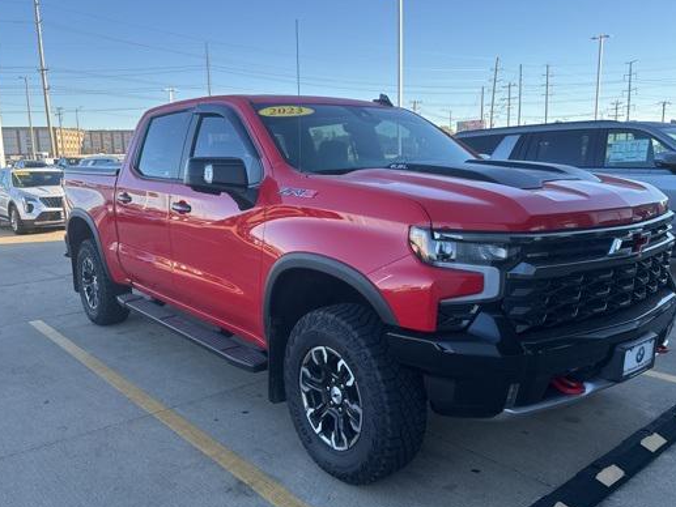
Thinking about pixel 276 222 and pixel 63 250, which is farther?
pixel 63 250

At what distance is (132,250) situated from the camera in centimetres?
502

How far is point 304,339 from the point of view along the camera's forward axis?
3101 millimetres

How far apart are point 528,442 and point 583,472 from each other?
0.48 meters

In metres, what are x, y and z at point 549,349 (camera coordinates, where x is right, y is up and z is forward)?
(0.88, -0.40, 2.51)

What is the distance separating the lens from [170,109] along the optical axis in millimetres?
4797

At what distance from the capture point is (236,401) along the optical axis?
4.16 meters

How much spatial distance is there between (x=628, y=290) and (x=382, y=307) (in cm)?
128

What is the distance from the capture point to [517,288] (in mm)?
2516

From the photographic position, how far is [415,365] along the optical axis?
2.57 m

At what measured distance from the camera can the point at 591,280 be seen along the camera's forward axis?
2766mm

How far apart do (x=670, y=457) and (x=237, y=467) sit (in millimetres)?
2310

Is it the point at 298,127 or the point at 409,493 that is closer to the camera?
the point at 409,493

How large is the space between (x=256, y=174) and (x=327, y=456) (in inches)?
62.8

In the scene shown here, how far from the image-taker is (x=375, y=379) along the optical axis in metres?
2.71

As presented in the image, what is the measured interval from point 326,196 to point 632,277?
1573 mm

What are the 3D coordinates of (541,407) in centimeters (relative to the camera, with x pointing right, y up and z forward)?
(88, -67, 262)

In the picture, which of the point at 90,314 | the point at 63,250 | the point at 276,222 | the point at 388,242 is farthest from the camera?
the point at 63,250

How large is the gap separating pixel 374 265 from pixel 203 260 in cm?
163

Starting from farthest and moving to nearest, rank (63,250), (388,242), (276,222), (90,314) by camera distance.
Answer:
1. (63,250)
2. (90,314)
3. (276,222)
4. (388,242)

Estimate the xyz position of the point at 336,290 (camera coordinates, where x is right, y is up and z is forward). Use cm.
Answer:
(-1, -20, 321)

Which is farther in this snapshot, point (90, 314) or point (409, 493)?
point (90, 314)

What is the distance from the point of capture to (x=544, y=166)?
371 centimetres
